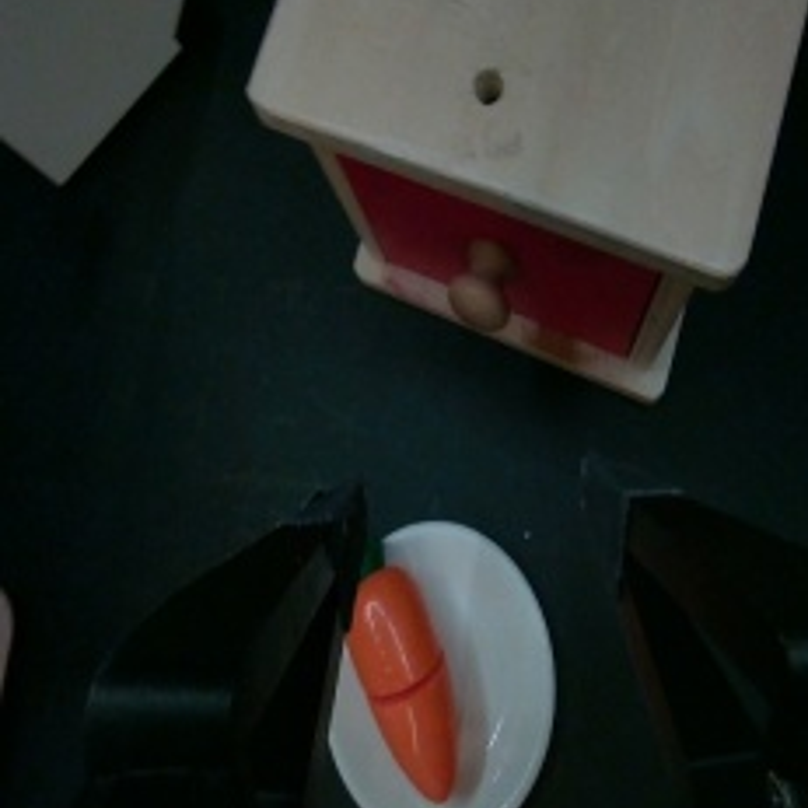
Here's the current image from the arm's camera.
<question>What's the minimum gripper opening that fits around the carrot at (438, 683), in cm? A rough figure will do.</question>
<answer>To fit around the carrot at (438, 683), the fingers should spread 3 cm.</answer>
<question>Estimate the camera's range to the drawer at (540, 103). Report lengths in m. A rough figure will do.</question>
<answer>The depth of the drawer at (540, 103) is 0.16 m.</answer>
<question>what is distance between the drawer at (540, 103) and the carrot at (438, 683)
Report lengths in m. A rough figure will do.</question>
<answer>A string stretched from the drawer at (540, 103) to the carrot at (438, 683) would measure 0.16 m.</answer>
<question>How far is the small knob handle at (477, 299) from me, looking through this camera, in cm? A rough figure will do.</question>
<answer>The range from the camera to the small knob handle at (477, 299) is 20 cm.</answer>
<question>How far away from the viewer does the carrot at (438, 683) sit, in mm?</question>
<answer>The carrot at (438, 683) has a depth from the camera of 222 mm.</answer>
